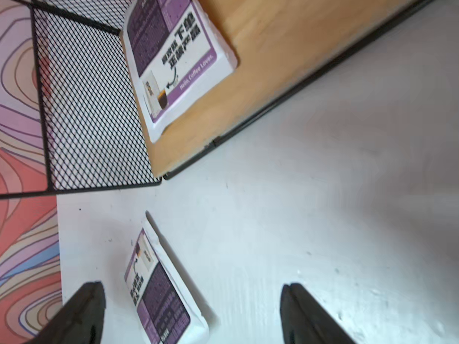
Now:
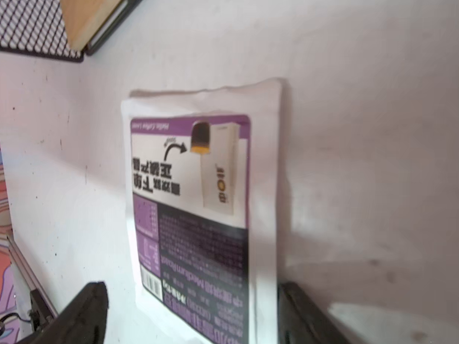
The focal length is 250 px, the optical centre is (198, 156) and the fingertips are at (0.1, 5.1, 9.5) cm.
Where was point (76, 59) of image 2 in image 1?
[156, 182]
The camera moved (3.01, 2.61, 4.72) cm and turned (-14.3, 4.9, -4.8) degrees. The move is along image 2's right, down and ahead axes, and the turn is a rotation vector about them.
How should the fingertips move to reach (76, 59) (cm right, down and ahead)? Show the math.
In image 1: (156, 182)
Lens distortion: small
Corrected for the turn = (156, 182) rotated by (14.3, -4.9, 4.8) degrees = (134, 115)
Parallax in x = 134 - 76 = 58 px
Pixels from centre = 134 - 198 = -64 px
Depth = (focal length * move right - pixels from centre * move ahead) / parallax = (250 * 3.01 - (-64) * 4.72) / 58 = (752.5 - (-302.08)) / 58 = 1054.58 / 58 = 18.2 cm
Right of the camera: about -8.9 cm
Down from the camera: about -6.6 cm
From the fingertips = (right, down, depth) - fingertips = (-8.9, -6.6, 18.2) - (0.1, 5.1, 9.5) = (-9.0, -11.7, 8.7) cm
Between the fingers? no
